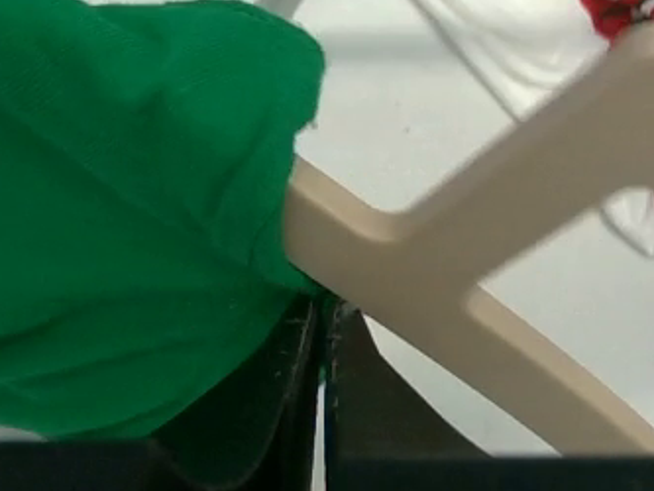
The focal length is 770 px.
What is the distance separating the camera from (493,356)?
5.05 inches

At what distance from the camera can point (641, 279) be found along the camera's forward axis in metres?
0.588

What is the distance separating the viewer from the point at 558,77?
595mm

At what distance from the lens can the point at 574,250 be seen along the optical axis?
572 millimetres

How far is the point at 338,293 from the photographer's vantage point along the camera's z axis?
0.133 m

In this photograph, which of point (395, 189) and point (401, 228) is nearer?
point (401, 228)

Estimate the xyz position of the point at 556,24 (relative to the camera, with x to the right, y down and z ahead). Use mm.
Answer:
(187, -180, 608)

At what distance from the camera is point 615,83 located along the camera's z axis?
84mm

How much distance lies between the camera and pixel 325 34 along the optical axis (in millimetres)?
548

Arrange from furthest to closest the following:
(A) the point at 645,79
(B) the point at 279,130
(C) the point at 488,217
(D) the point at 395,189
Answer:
(D) the point at 395,189, (B) the point at 279,130, (C) the point at 488,217, (A) the point at 645,79

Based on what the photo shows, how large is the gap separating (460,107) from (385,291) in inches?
18.46

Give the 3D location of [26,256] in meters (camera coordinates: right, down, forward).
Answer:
(-0.060, 0.002, 0.155)

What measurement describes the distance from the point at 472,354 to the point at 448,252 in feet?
0.078

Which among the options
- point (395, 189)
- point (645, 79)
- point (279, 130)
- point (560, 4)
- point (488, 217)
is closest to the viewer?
point (645, 79)

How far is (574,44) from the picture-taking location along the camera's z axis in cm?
60.6

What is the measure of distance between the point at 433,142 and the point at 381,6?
0.113 m

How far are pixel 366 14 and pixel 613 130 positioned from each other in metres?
0.504

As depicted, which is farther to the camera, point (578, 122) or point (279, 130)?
point (279, 130)

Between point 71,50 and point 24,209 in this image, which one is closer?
point 71,50

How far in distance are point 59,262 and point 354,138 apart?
15.44 inches

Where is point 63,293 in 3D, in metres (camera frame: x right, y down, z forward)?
(-0.054, 0.010, 0.160)

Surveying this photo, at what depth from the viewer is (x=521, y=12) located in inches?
23.57
